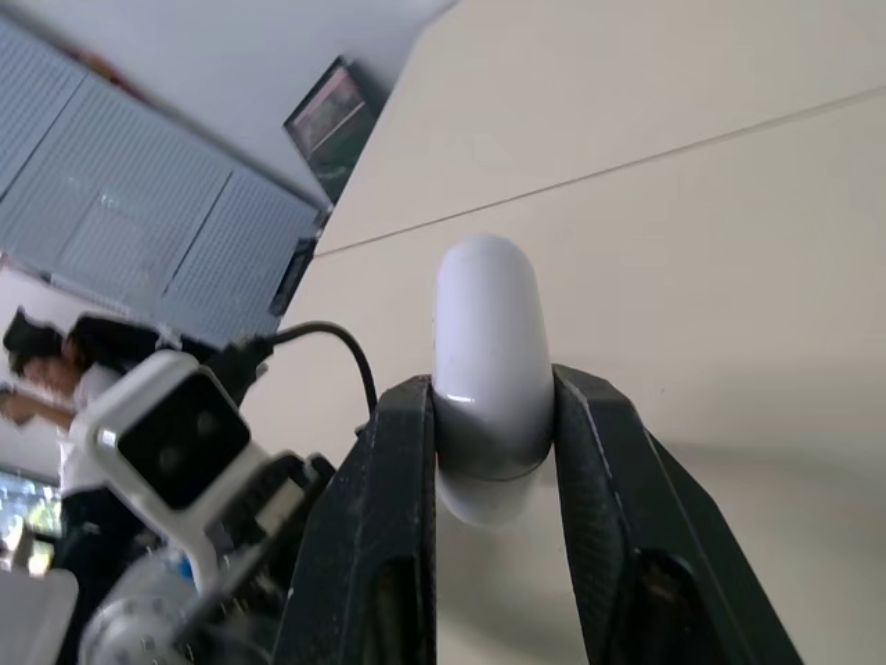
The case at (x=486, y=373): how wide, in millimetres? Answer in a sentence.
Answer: From the image, the width of the case at (x=486, y=373) is estimated at 20 millimetres.
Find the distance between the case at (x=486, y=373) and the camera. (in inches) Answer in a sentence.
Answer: The camera sees the case at (x=486, y=373) at a depth of 3.4 inches.
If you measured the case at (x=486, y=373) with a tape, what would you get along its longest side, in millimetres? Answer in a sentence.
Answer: The estimate for the length of the case at (x=486, y=373) is 55 millimetres.
